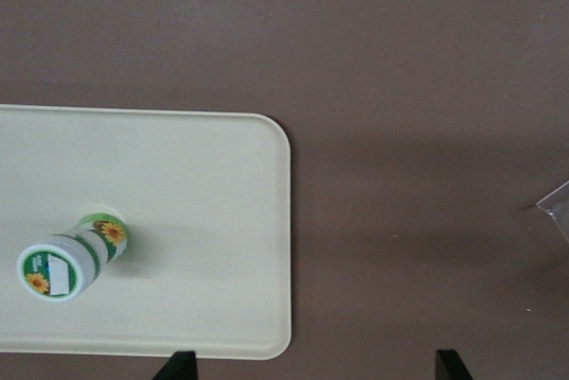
Aligning the claw with the tray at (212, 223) in the gripper's frame takes 12.5 centimetres to the left and 0.9 centimetres up.
For the fingers to line up with the green bottle, the hand should shift 21.3 centimetres to the left.
The remaining forward travel before the fingers are even with the tray is 26.0 centimetres.
The axial distance from the jaws to the green bottle is 17.6 centimetres.
